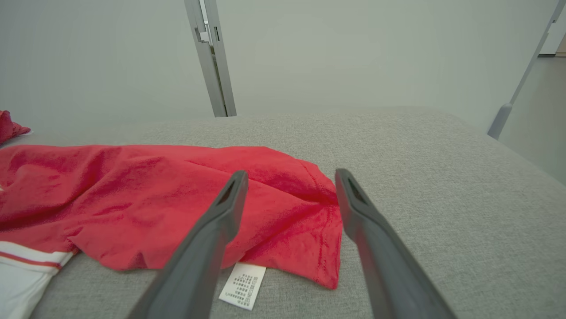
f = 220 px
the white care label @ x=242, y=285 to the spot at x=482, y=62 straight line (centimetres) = 90.0
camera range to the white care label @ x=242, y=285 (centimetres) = 16.5
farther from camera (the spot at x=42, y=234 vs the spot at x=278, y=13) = spot at x=278, y=13
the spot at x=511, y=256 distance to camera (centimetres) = 17.5
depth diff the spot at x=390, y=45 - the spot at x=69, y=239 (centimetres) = 43.8
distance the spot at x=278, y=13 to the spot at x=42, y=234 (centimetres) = 63.4
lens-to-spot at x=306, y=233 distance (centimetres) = 18.7
